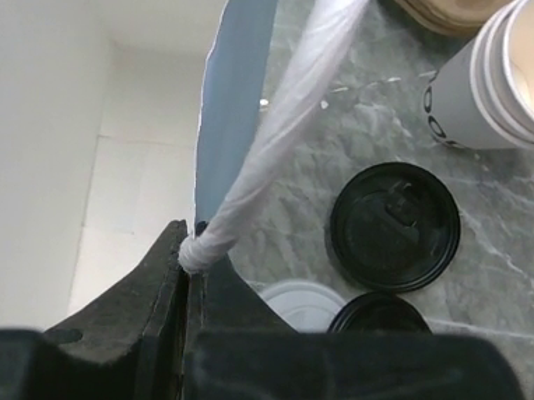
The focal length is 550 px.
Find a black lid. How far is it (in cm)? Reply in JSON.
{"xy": [392, 239], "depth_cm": 39.9}
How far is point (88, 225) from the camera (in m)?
0.370
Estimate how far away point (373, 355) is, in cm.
3.3
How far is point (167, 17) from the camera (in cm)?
33.0
